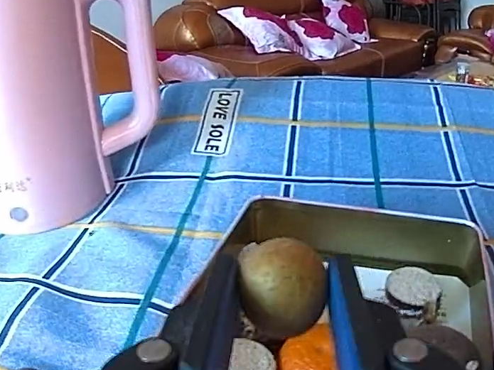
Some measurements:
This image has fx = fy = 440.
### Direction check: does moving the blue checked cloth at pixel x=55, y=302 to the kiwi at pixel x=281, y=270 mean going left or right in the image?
right

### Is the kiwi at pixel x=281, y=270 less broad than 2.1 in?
yes

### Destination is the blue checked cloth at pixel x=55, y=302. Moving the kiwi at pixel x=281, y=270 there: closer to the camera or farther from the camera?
farther

